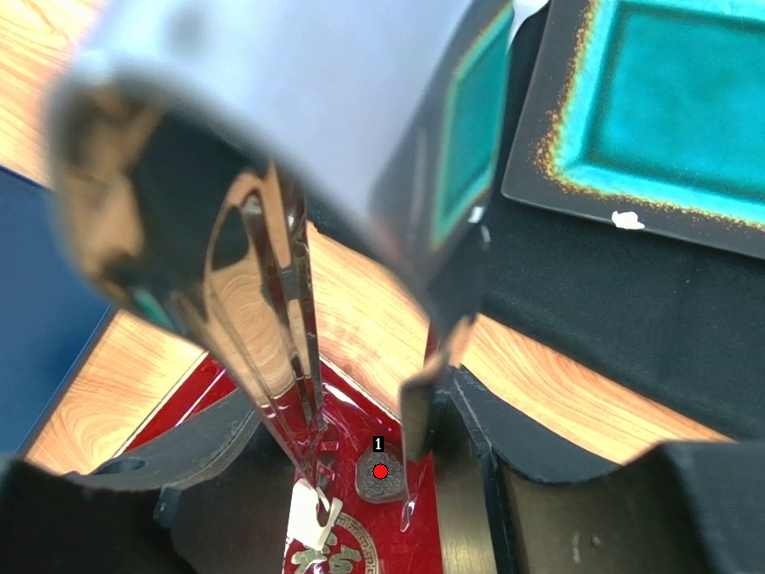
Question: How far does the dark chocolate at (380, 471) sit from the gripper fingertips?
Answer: 14.1 cm

